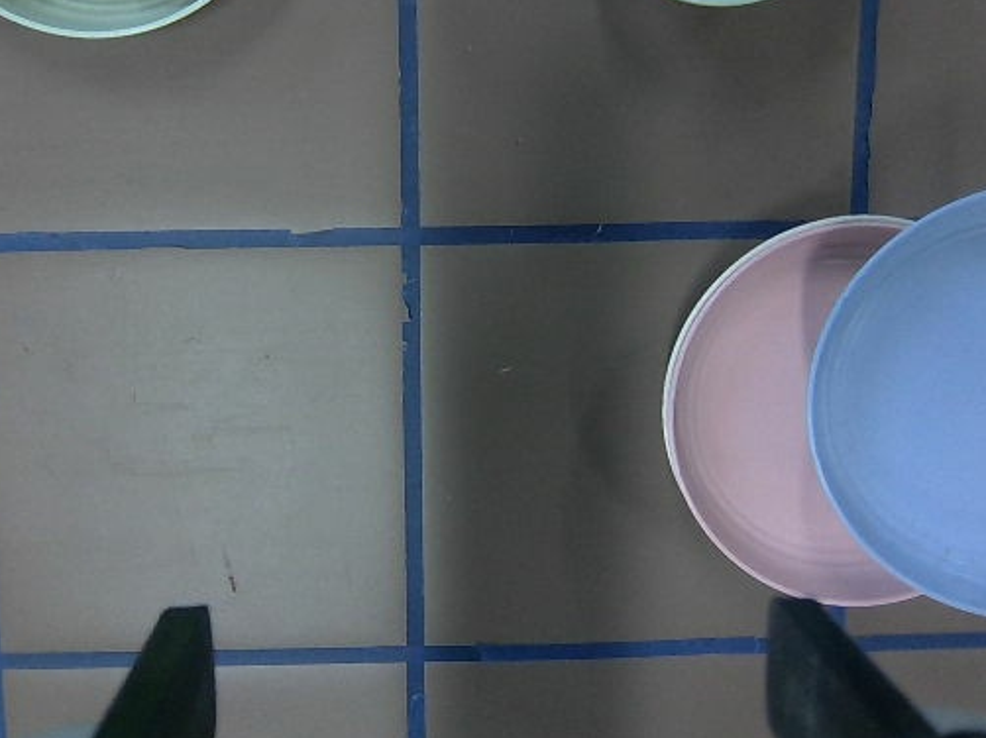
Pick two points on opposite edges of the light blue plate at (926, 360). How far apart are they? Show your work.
Physical size ≈ 18.8 cm
Edge pixels: (923, 218), (923, 591)
Size in the image = 591 - 218 = 373 px
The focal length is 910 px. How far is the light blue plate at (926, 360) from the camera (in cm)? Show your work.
Distance from the camera = focal length · physical size / size in the image = 910 · 18.8 / 373 = 45.9 cm
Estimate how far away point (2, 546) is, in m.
0.51
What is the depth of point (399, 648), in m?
0.52
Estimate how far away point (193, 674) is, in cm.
13.4
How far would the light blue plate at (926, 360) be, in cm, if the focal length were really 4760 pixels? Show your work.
Distance from the camera = focal length · physical size / size in the image = 4760 · 18.8 / 373 = 239.9 cm
